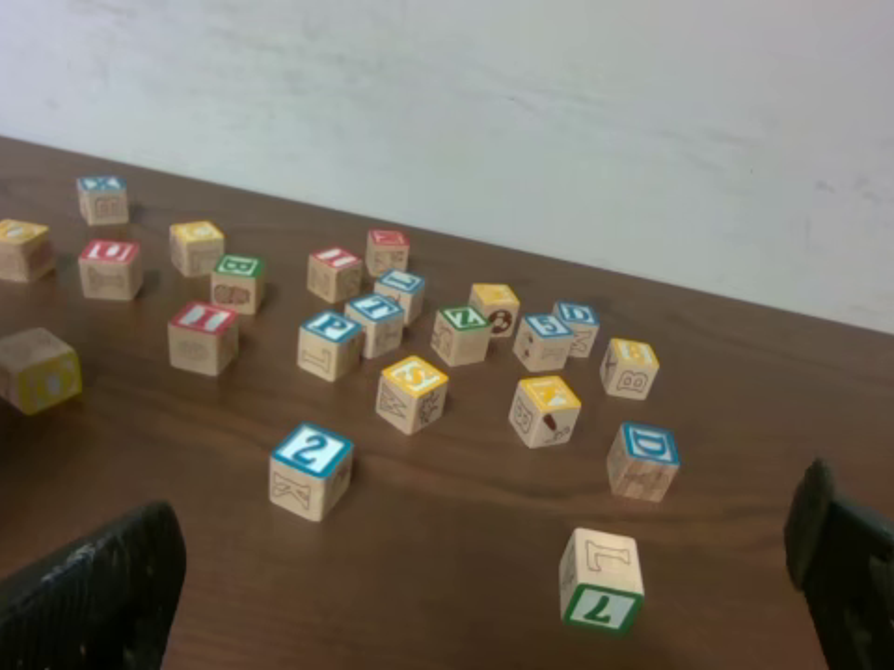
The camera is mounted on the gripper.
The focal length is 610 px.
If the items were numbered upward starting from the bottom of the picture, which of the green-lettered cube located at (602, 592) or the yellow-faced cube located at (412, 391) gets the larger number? the yellow-faced cube
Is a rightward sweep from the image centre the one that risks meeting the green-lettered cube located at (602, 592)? yes
